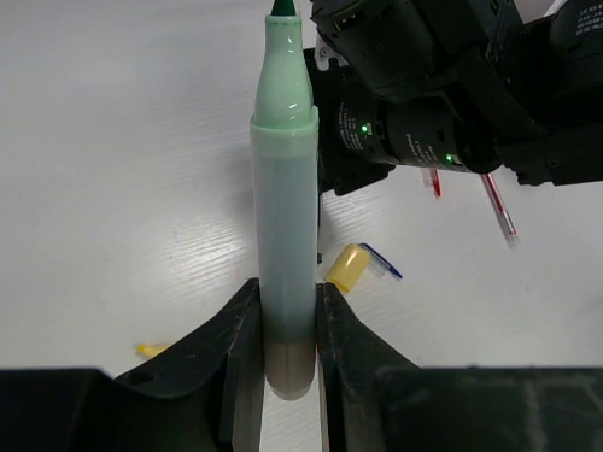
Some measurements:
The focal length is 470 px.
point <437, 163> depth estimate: 25.1 cm
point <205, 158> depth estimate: 41.8 cm
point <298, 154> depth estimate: 9.6 cm
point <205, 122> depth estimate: 43.1 cm
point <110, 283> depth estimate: 36.0 cm
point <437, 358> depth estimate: 40.0 cm
